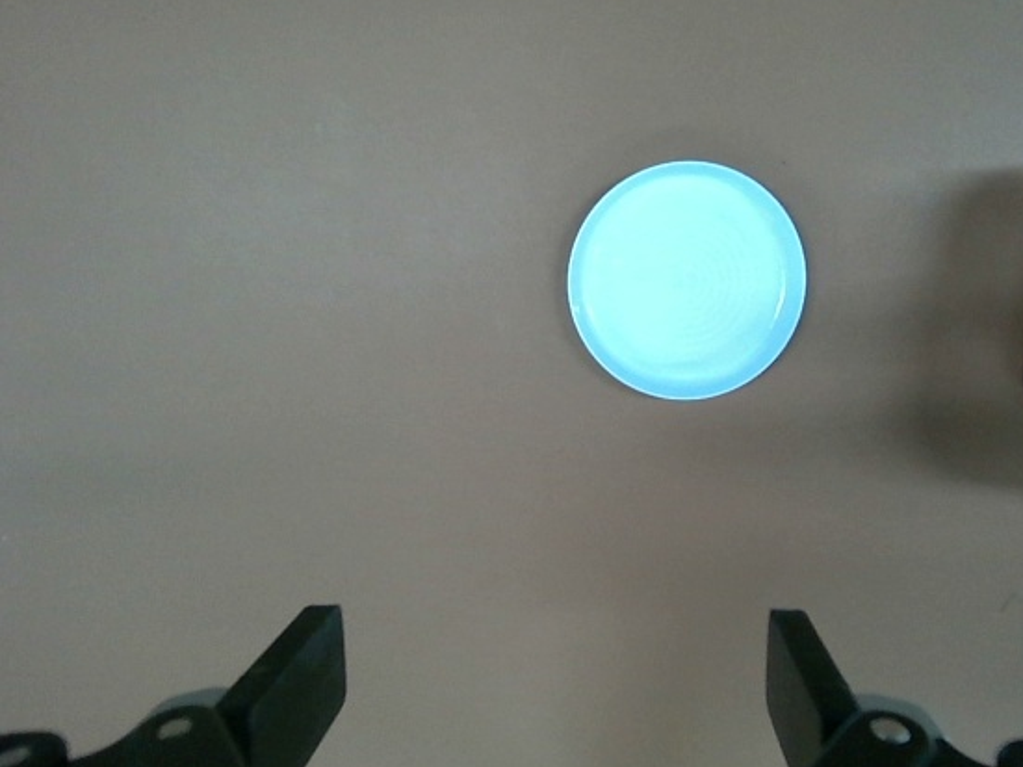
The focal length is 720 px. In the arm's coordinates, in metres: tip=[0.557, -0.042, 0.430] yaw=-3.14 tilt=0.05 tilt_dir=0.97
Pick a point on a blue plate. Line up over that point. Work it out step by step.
Blue plate: pixel (687, 262)
Where the gripper would land: (602, 386)
Offset right in the image ≈ 0.071 m
Offset up in the image ≈ 0.099 m
Image right, in the arm's axes = (cos(yaw), sin(yaw)) = (cos(-3.14), sin(-3.14)) = (-1.000, -0.002)
Image up, in the arm's axes = (-sin(yaw), cos(yaw)) = (0.002, -1.000)
Move = offset right · image right + offset up · image up = 0.071 · (-1.000, -0.002) + 0.099 · (0.002, -1.000) = (-0.071, -0.099) m
New position = tip + move = (0.557, -0.042) + (-0.071, -0.099) = (0.486, -0.141) m
Distance to move = √((-0.071)² + (-0.099)²) = 0.122 m
Already lined up (within 0.02 m)? 0.122 ≥ 0.02, so no
